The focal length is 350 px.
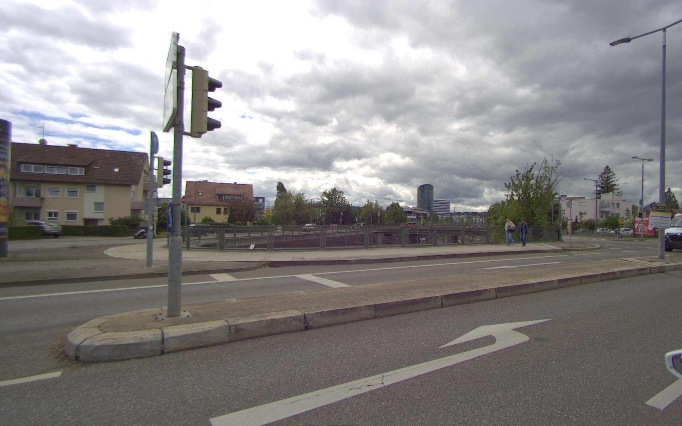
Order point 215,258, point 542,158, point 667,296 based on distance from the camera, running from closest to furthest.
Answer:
point 667,296 → point 215,258 → point 542,158

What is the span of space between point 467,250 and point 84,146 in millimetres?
52495

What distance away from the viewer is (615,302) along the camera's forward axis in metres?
6.19

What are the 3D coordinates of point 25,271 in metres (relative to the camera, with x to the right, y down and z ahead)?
(-8.28, 1.39, 9.10)

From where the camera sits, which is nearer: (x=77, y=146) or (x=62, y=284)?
(x=62, y=284)

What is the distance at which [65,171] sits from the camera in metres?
42.9

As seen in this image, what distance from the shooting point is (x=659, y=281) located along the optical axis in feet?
27.8

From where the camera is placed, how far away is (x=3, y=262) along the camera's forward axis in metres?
11.7

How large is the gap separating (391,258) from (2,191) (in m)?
14.6

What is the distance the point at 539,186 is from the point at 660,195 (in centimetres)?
1523

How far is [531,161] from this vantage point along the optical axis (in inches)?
1076

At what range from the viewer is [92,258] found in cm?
1291

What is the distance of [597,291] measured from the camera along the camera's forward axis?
725 cm

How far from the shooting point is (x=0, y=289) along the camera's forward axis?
757 centimetres

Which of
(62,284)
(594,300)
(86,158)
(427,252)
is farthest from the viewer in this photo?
(86,158)

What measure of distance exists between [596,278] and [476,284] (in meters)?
4.20

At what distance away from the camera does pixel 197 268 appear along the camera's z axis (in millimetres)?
10191

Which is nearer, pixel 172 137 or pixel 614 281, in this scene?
pixel 172 137

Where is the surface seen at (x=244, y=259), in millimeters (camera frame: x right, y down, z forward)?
(-3505, 1498, 12361)

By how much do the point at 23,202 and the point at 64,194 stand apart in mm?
3938

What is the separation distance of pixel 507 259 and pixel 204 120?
41.5ft

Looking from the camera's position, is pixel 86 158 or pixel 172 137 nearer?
pixel 172 137

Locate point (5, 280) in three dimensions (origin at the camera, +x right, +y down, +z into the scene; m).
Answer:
(-7.72, 1.42, 7.99)
